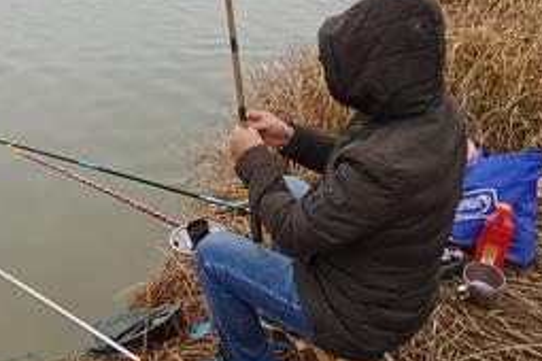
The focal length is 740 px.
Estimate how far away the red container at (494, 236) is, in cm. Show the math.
Edge pixels: (509, 204), (486, 264)
Actual span ≈ 32.4 cm
Span in pixels = √((509 - 486)² + (264 - 204)²) = 64 px
Distance = focal length × actual span / span in pixels = 740 × 32.4 / 64 = 374.6 cm
